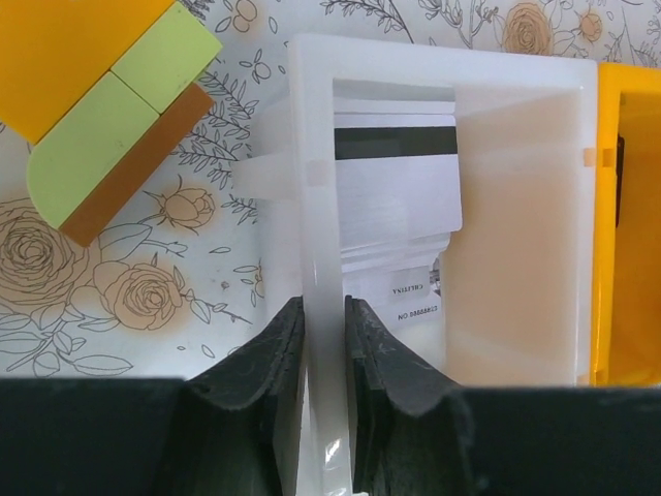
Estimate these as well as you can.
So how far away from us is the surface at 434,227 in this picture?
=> about 200 mm
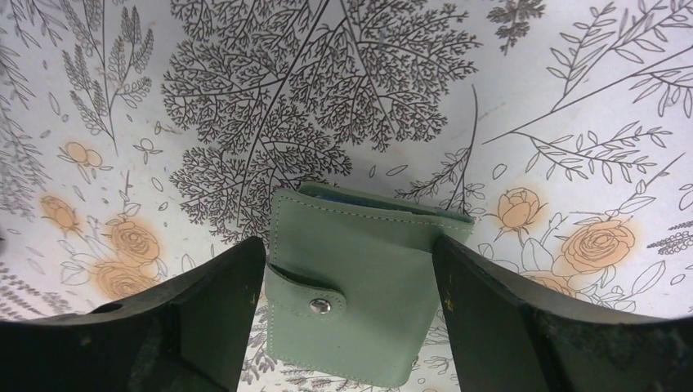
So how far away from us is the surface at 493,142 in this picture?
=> about 130 mm
